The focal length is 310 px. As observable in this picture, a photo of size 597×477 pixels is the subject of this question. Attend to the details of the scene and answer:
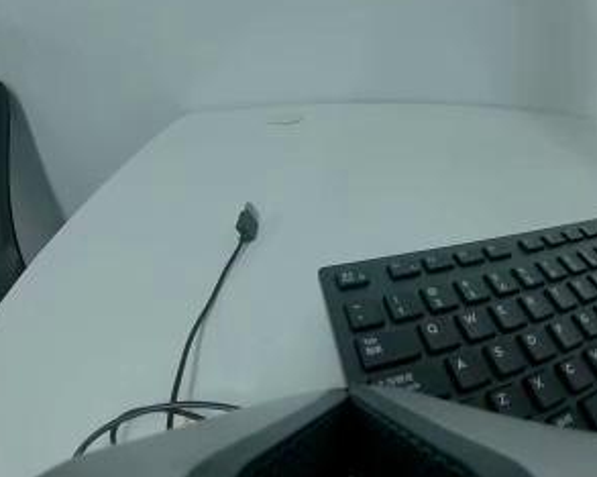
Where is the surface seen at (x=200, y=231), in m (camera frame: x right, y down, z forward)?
(-0.078, -0.006, 0.244)

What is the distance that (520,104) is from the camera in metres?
0.469

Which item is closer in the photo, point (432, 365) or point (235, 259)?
point (432, 365)

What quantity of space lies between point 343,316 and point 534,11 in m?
0.628

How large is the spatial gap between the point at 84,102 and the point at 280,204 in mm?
548

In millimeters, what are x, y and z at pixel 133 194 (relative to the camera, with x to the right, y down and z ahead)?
(-174, -45, 312)

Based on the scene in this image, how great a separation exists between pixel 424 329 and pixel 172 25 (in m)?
0.585

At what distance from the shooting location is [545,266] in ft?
0.458

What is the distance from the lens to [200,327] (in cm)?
17.0

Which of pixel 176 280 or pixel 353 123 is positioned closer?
pixel 176 280

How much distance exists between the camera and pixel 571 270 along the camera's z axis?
134mm

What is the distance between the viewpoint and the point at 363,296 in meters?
0.144

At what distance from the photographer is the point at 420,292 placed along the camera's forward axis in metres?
0.140

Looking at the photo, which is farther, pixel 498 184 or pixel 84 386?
pixel 498 184

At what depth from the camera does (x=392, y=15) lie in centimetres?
42.0

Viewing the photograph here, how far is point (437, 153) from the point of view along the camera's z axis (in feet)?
1.046

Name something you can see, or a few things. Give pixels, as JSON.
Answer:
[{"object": "cable", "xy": [245, 223]}]

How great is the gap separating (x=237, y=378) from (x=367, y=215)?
152 mm
